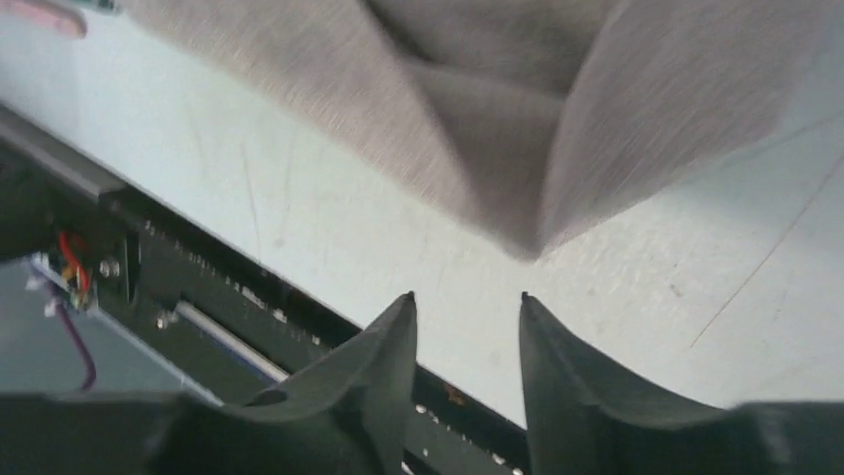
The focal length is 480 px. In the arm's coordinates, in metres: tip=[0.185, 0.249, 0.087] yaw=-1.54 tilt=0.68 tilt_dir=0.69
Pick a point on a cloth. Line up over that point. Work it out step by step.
Cloth: at (534, 99)
Going straight down, the gripper lands at: (543, 230)
Offset right in the picture ~ -0.004 m
Offset up in the picture ~ 0.057 m
Picture right, in the arm's axes = (cos(yaw), sin(yaw)) = (cos(-1.54), sin(-1.54)) = (0.031, -1.000)
Picture up, in the arm's axes = (-sin(yaw), cos(yaw)) = (1.000, 0.031)
Move = offset right * picture right + offset up * picture up = -0.004 * (0.031, -1.000) + 0.057 * (1.000, 0.031) = (0.057, 0.006) m
New position = tip + move = (0.185, 0.249) + (0.057, 0.006) = (0.242, 0.255) m
Length of the move = sqrt(0.057**2 + 0.006**2) = 0.057 m
Lined up before moving (within 0.02 m)? 0.057 >= 0.02, so no
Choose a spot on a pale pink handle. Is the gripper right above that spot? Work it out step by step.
Pale pink handle: at (40, 11)
Going straight down, the gripper lands at: (543, 230)
Offset right in the picture ~ -0.324 m
Offset up in the picture ~ 0.099 m
Picture right, in the arm's axes = (cos(yaw), sin(yaw)) = (cos(-1.54), sin(-1.54)) = (0.031, -1.000)
Picture up, in the arm's axes = (-sin(yaw), cos(yaw)) = (1.000, 0.031)
Move = offset right * picture right + offset up * picture up = -0.324 * (0.031, -1.000) + 0.099 * (1.000, 0.031) = (0.089, 0.327) m
New position = tip + move = (0.185, 0.249) + (0.089, 0.327) = (0.274, 0.576) m
Length of the move = sqrt(0.089**2 + 0.327**2) = 0.339 m
Lined up (within 0.02 m)? 0.339 >= 0.02, so no
